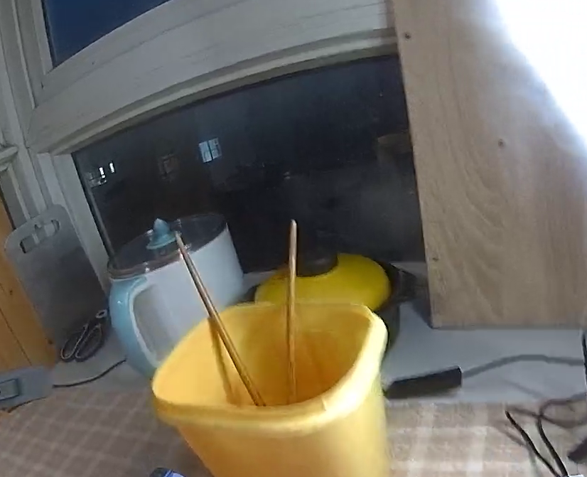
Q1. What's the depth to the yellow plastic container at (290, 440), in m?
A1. I'd estimate 0.215 m.

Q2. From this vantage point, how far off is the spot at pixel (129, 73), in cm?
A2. 57.3 cm from the camera.

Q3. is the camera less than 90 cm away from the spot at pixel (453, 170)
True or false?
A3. True.

